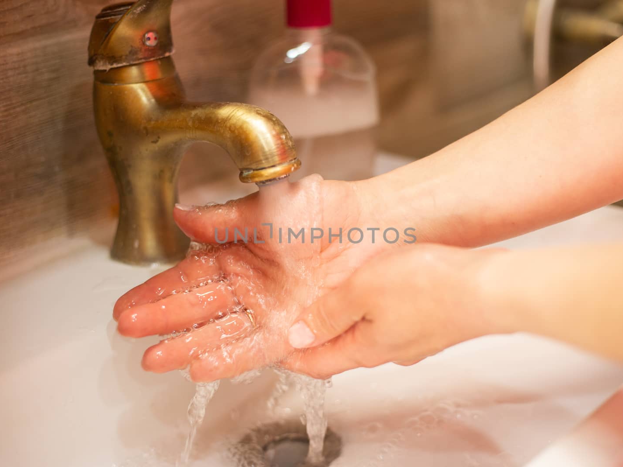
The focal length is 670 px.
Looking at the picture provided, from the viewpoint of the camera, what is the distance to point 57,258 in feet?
2.00

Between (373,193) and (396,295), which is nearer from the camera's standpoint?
(396,295)

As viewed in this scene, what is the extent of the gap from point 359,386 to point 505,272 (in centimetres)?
25

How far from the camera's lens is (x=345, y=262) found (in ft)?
1.74

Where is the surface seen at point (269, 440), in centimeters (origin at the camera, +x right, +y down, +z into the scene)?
(-4, 17, 56)

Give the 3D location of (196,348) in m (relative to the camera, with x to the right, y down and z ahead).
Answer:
(-0.08, 0.08, 0.48)

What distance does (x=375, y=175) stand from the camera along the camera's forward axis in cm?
73

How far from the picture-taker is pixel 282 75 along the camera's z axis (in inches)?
27.1

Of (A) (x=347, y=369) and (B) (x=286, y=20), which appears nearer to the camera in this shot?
(A) (x=347, y=369)

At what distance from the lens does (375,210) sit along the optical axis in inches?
21.8

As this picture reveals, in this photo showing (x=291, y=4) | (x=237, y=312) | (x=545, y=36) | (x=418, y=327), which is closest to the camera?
(x=418, y=327)

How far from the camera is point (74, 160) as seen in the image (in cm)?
60

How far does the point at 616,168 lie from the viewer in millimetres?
507

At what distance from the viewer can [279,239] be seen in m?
0.51

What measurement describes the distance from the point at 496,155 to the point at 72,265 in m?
0.38

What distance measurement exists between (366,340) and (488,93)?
590 mm

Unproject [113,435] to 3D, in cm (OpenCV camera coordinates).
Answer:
(-15, 16, 52)

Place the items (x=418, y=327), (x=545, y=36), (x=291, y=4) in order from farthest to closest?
(x=545, y=36) > (x=291, y=4) > (x=418, y=327)

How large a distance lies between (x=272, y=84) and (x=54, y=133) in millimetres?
224

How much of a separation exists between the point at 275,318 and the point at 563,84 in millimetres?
298

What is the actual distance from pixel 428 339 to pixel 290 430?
0.66 feet

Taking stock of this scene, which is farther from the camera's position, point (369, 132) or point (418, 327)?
point (369, 132)

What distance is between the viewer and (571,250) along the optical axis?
14.7 inches
